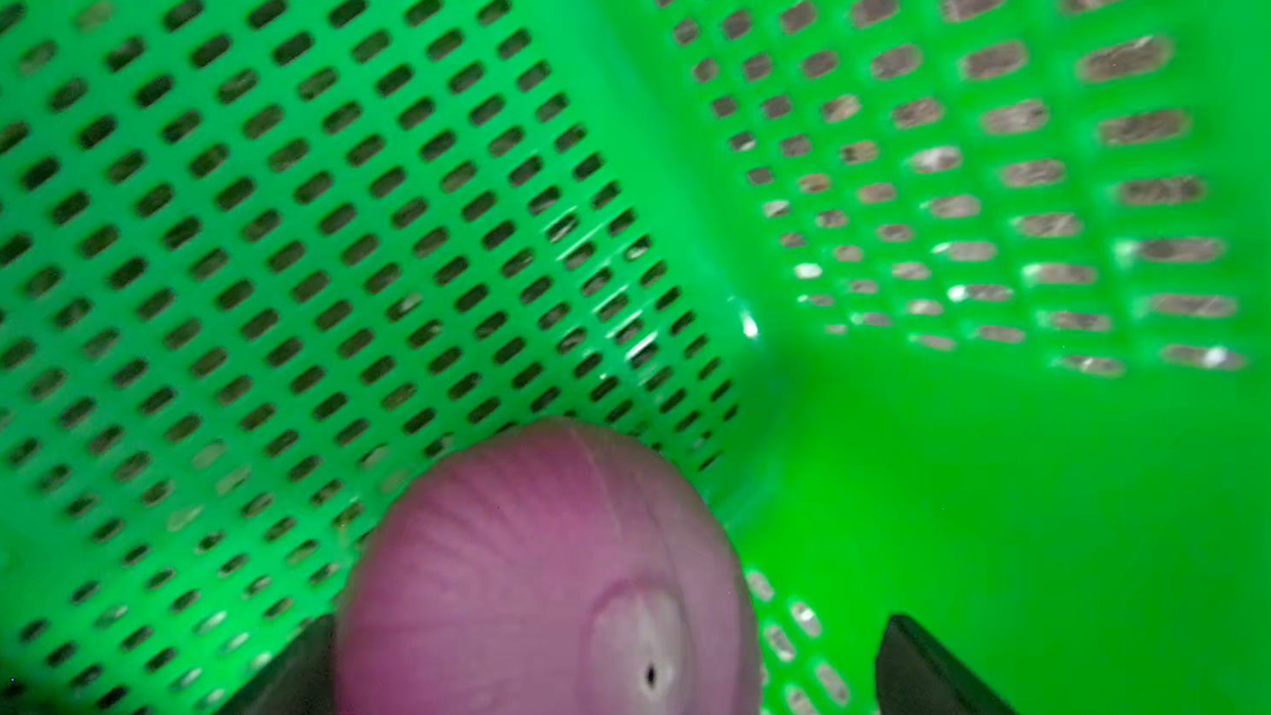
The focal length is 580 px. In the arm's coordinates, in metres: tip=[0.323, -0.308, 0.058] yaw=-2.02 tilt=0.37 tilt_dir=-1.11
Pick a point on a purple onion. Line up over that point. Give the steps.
Purple onion: at (546, 635)
Spot straight below the gripper: (603, 651)
Gap right in the picture: about -0.010 m
Gap up in the picture: about 0.012 m
Picture right, in the arm's axes = (cos(yaw), sin(yaw)) = (cos(-2.02), sin(-2.02)) = (-0.434, -0.901)
Picture up, in the arm's axes = (-sin(yaw), cos(yaw)) = (0.901, -0.434)
Move = gap right * picture right + gap up * picture up = -0.010 * (-0.434, -0.901) + 0.012 * (0.901, -0.434) = (0.015, 0.004) m
Goal = tip + move = (0.323, -0.308) + (0.015, 0.004) = (0.338, -0.304) m
Length of the move = sqrt(0.015^2 + 0.004^2) = 0.016 m
Already lined up (within 0.02 m)? 0.016 < 0.02, so yes
